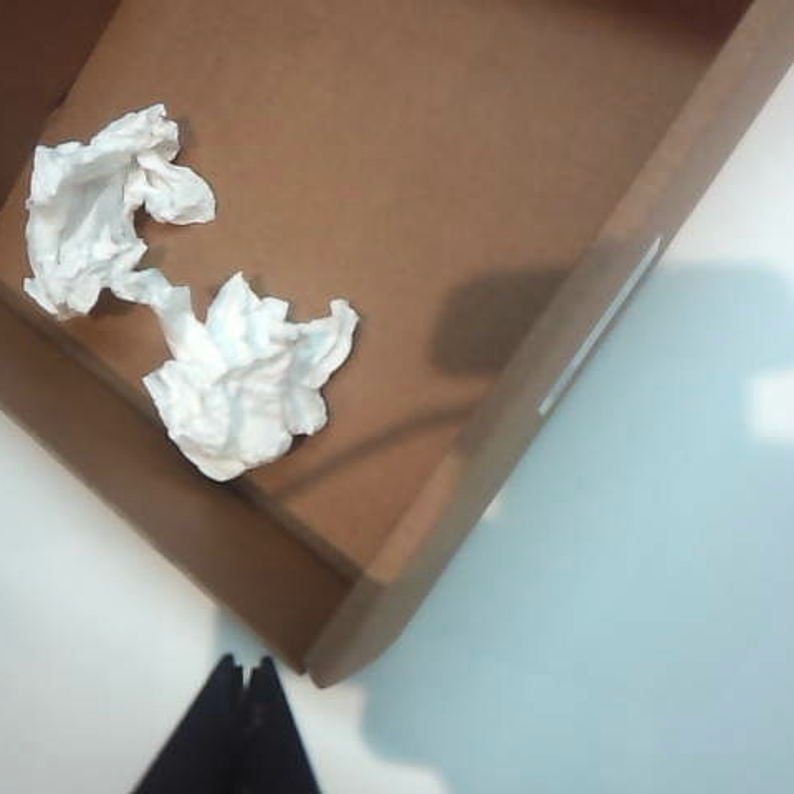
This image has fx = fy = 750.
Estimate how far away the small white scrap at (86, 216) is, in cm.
22.2
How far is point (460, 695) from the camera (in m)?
0.192
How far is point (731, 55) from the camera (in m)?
0.129
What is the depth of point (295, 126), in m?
0.226
